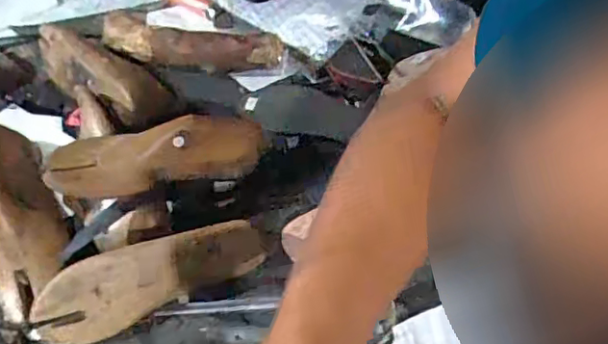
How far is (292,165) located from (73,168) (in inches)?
9.74

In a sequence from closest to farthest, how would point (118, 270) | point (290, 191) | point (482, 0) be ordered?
1. point (118, 270)
2. point (290, 191)
3. point (482, 0)

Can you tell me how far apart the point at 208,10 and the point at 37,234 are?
44.4 cm

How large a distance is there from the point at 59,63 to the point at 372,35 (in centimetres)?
42.8

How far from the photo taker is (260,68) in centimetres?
80.7

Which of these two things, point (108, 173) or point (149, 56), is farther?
point (149, 56)

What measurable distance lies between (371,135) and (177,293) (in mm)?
306

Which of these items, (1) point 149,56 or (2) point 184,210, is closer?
(2) point 184,210

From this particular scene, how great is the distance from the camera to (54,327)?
1.854ft

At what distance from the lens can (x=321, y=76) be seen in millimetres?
808

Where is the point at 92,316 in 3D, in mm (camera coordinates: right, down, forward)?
(-201, 138, 566)

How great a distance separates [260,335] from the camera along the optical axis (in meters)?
0.577

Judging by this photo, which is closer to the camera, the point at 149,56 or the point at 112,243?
the point at 112,243

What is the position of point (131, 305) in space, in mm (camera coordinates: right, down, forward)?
(-165, 128, 567)

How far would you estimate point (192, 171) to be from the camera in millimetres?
649

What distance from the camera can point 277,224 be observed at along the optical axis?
0.641m

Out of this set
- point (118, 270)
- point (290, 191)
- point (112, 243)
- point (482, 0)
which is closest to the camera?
point (118, 270)

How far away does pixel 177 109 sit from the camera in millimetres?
764

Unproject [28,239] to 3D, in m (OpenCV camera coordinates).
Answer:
(-0.287, 0.070, 0.618)

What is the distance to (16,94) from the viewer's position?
0.817m

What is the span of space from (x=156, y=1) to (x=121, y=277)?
1.780 ft

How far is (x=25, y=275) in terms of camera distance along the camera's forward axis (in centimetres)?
60.8

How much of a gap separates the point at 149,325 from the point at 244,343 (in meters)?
0.096
